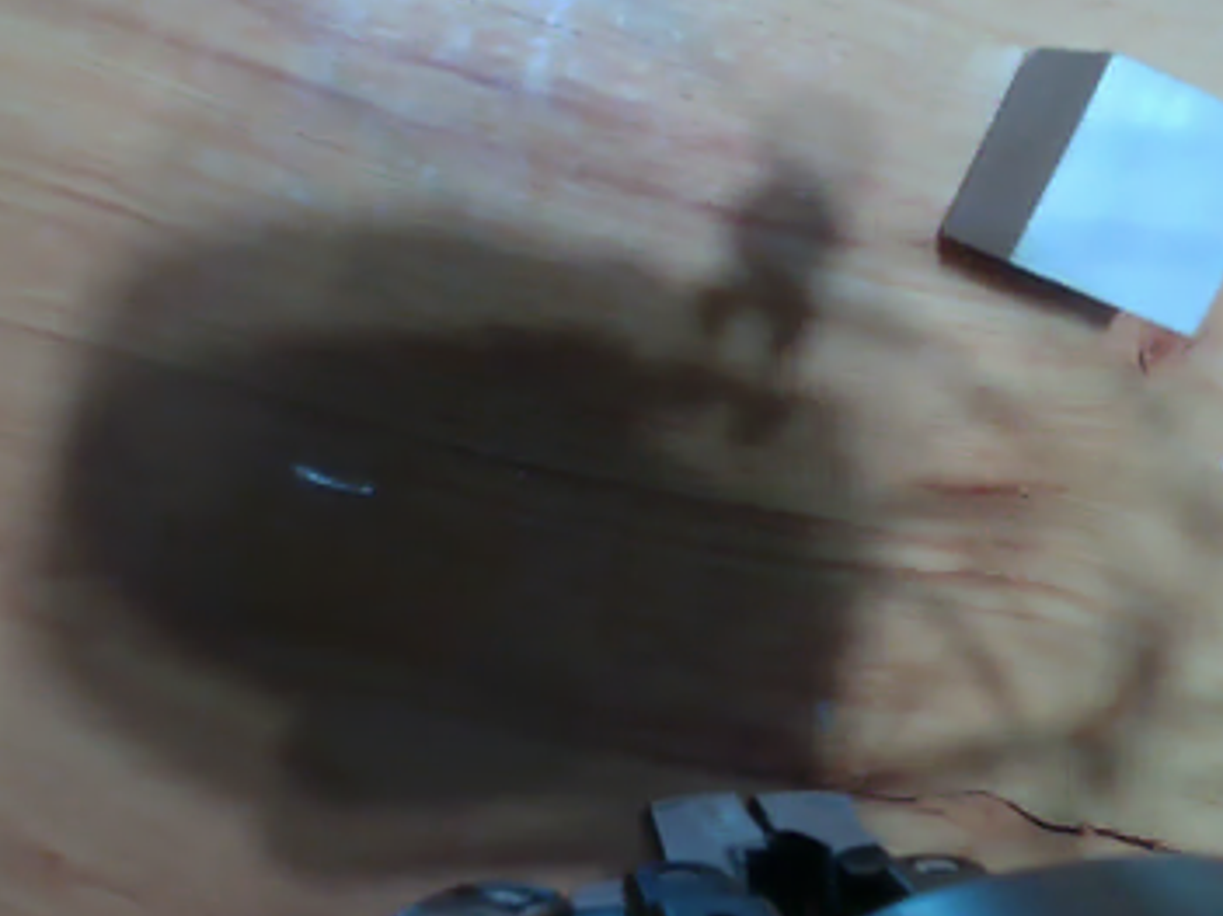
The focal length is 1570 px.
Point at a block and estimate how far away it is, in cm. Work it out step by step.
Position in the image: (1127, 172)
Endpoints: (1070, 286), (1168, 78)
Size in the image = sqrt((1168 - 1070)^2 + (286 - 78)^2) = 230 px
Actual size: about 4.9 cm
Distance = focal length * actual size / size in the image = 1570 * 4.9 / 230 = 33.4 cm
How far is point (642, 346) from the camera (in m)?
0.413
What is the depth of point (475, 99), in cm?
39.4
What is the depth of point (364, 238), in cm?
40.2
